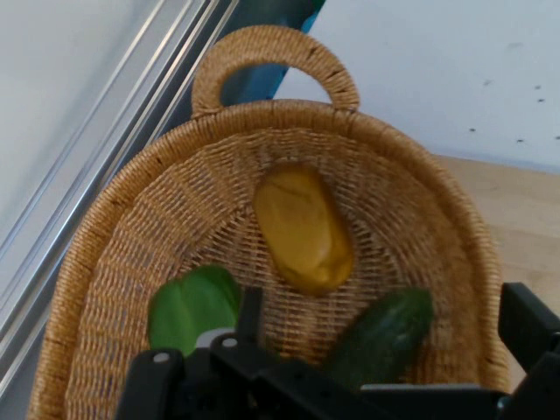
Estimate the camera's range to pixel x=470, y=204.

The depth is 0.294 m.

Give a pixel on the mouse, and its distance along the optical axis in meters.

I don't see the mouse anywhere in the frame.

I want to know how far pixel x=126, y=356 is from the camera.

Close to 0.372 m.

how much further is pixel x=399, y=122 than the yellow-brown pepper @ x=302, y=228 from the cam

Looks like 0.103 m.

